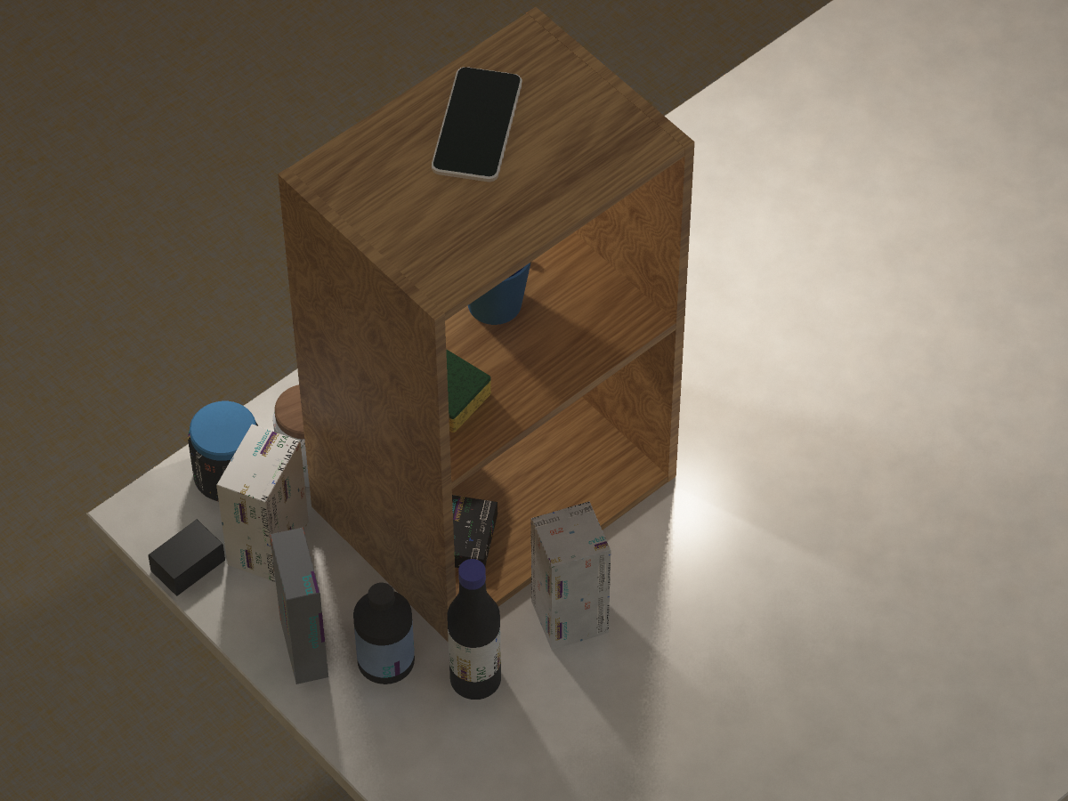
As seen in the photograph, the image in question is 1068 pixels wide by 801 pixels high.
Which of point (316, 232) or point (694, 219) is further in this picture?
point (694, 219)

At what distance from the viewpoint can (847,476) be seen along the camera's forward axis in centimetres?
408.9

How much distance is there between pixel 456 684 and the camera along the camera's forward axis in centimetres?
389.8

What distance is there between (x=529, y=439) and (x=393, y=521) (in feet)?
0.981

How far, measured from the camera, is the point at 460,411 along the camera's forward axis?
3715mm

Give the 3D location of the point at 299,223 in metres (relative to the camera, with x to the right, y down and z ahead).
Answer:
(-0.251, -0.189, 3.584)

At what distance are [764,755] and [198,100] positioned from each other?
1.884 metres

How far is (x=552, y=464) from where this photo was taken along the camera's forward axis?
4.084 metres

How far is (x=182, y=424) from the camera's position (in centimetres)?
495.1

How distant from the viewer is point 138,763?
461.7 cm

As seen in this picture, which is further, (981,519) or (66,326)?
(66,326)

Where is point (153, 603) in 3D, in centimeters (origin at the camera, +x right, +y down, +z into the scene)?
(-54.1, 28.9, 476.9)

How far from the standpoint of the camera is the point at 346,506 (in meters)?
3.966

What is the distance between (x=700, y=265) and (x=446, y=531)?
684 mm

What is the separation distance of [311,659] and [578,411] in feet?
1.610

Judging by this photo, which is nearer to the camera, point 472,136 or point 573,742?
point 472,136

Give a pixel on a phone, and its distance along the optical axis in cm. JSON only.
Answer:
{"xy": [476, 124], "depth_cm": 358.3}

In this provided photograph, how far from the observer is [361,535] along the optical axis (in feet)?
13.059
